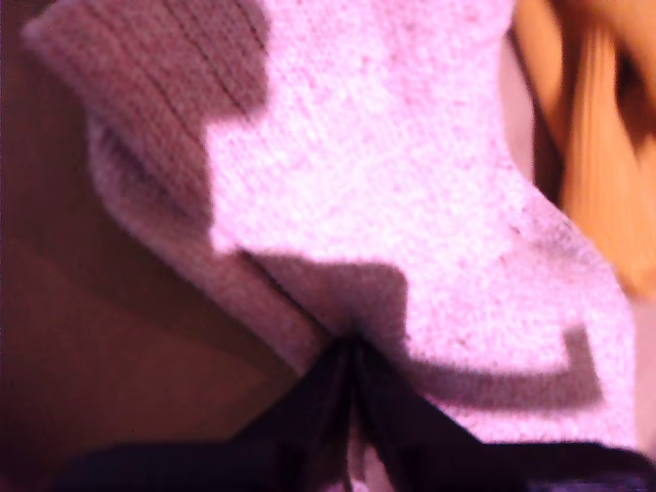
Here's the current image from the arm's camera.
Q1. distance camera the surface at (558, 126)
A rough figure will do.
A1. Approximately 6 in.

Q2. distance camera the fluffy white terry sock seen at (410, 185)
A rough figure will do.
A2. Approximately 4 in.

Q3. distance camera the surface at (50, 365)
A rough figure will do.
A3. Approximately 4 in.

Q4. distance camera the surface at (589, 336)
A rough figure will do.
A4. Approximately 5 in.

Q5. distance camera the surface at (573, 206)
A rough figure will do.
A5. Approximately 6 in.

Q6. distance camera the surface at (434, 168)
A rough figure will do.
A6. Approximately 4 in.

